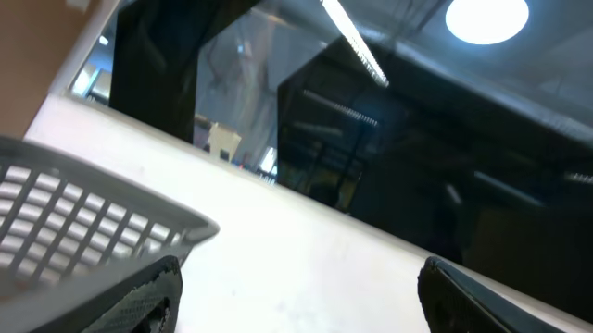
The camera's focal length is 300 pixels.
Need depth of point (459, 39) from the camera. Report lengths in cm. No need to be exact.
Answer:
Roughly 72 cm.
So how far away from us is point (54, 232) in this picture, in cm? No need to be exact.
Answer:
Roughly 42 cm.
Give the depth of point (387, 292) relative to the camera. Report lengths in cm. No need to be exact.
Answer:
Roughly 65 cm.
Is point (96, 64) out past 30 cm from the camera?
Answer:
Yes.
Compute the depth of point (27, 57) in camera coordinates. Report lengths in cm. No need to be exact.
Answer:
Roughly 55 cm.
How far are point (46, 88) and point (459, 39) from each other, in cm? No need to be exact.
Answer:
Roughly 94 cm.
